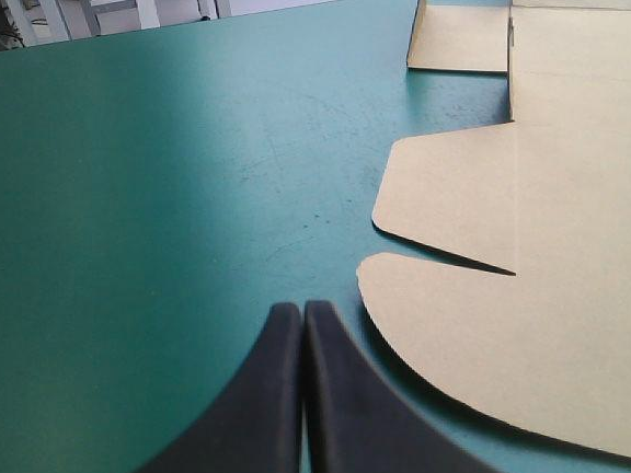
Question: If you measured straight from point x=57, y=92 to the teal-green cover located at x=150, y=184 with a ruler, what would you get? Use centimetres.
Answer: 22.8 centimeters.

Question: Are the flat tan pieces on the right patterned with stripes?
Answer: No, they're plain tan.

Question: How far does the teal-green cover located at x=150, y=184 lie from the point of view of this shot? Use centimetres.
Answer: 45.3 centimeters.

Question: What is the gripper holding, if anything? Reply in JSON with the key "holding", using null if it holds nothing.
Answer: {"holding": null}

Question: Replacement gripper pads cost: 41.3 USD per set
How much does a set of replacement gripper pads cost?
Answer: 41.3 USD

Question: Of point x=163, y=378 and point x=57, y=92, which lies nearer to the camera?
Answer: Point x=163, y=378.

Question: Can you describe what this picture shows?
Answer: A dark two-pronged gripper points over a teal-green surface with flat, plain tan pieces lying on its right side.

